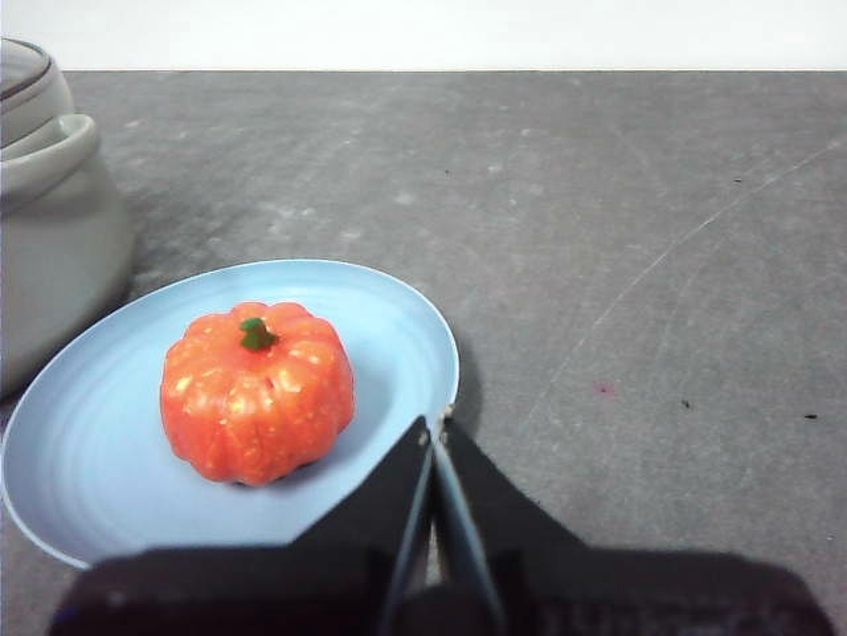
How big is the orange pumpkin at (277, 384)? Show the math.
Actual size ≈ 7.5 cm
Opposite edges: (165, 423), (348, 360)
Size in pixels = √((348 − 165)² + (423 − 360)²) = 194 px
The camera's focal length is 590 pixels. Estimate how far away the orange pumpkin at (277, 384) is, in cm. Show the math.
Distance = focal length × actual size / size in pixels = 590 × 7.5 / 194 = 22.8 cm
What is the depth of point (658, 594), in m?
0.053
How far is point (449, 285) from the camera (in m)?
0.369
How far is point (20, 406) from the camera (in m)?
0.267
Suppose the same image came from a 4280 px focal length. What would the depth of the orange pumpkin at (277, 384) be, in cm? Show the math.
Distance = focal length × actual size / size in pixels = 4280 × 7.5 / 194 = 165.5 cm
